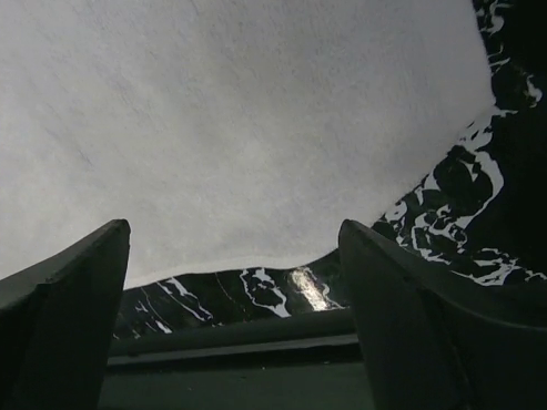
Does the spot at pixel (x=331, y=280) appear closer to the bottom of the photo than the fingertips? Yes.
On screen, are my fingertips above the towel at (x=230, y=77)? No.
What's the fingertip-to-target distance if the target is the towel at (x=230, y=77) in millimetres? 69 mm.
